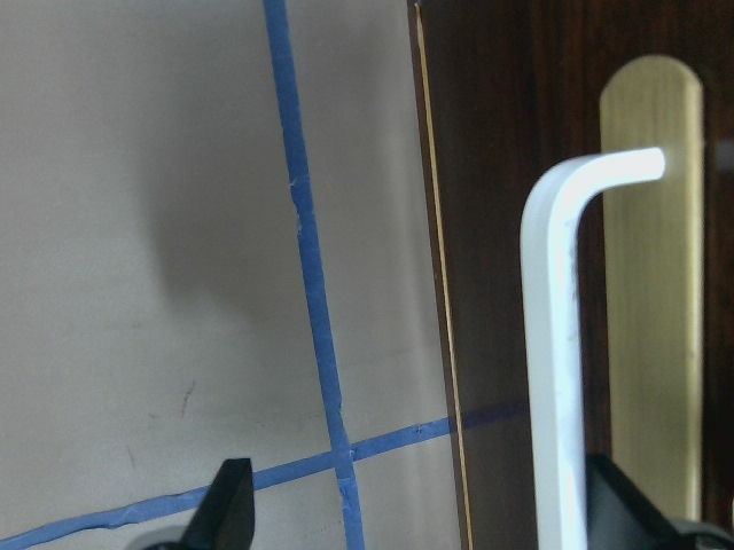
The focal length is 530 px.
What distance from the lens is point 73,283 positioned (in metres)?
0.238

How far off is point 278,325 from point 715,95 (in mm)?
206

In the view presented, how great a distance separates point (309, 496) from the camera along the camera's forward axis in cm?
28.6

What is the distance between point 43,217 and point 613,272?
0.227m

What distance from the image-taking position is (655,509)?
11.4 cm

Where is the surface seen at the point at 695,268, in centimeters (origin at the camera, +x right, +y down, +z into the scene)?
(7.5, -0.2, 12.2)

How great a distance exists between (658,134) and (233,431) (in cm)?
22.8

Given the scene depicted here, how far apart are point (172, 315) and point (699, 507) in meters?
0.217

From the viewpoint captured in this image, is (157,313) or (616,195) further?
(157,313)

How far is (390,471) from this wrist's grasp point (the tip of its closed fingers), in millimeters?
147

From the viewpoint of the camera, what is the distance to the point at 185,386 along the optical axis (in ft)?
0.849

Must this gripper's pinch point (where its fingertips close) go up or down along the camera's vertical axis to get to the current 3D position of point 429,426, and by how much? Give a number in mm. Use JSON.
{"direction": "down", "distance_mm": 27}

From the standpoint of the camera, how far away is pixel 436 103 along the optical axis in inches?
9.80

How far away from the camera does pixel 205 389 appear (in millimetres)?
262

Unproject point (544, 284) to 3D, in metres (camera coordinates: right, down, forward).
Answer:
(0.043, 0.002, 0.132)

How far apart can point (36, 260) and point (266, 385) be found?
0.119 meters

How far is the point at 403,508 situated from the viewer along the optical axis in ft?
0.996

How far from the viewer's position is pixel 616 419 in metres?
0.155

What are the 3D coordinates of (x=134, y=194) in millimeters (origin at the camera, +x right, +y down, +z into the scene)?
(-106, -37, 240)

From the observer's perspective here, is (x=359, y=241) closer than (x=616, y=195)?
No

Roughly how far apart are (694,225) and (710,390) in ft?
0.130

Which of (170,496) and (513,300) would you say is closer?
(513,300)

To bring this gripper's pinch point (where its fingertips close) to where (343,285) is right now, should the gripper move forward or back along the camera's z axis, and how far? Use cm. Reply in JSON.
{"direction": "forward", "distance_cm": 11.4}

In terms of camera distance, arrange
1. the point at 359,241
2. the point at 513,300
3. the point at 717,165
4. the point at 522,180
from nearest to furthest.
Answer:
the point at 717,165 → the point at 522,180 → the point at 513,300 → the point at 359,241

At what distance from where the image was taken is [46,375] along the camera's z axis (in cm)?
24.1

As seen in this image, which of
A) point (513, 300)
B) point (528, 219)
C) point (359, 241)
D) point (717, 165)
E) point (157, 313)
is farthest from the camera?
point (359, 241)

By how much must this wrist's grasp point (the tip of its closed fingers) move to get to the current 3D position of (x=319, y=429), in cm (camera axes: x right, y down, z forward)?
(-3.9, 2.3, 12.2)
